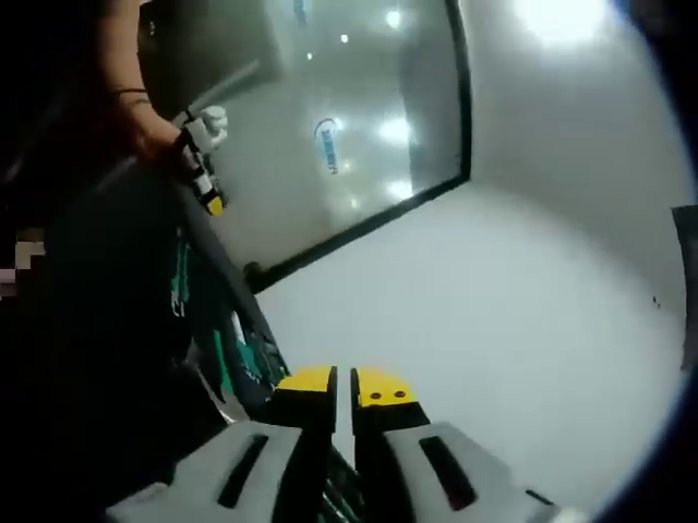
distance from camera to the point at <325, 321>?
roughly 808 millimetres
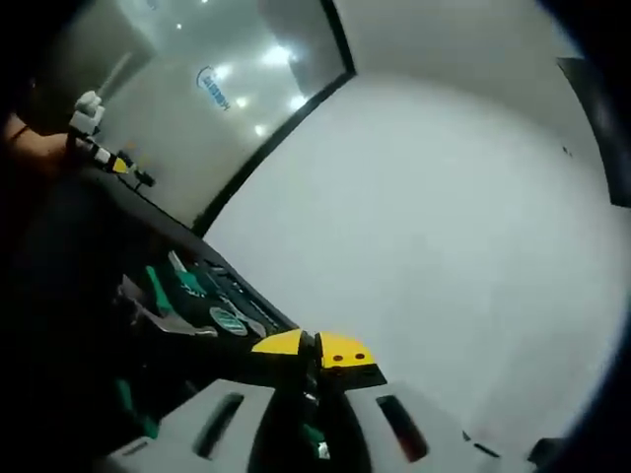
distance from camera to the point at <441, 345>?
roughly 457 millimetres
